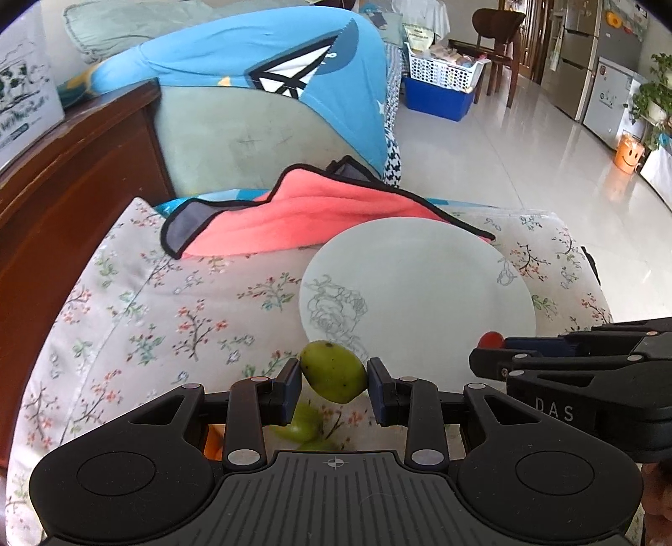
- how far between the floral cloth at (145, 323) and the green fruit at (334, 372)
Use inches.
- 8.5in or so.
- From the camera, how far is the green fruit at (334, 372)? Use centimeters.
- It's about 13.7cm away.
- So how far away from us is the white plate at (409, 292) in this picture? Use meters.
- I'd estimate 0.271m.
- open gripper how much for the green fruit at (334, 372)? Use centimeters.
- Just about 3.3cm.
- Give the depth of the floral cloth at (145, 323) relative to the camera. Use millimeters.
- About 257mm.
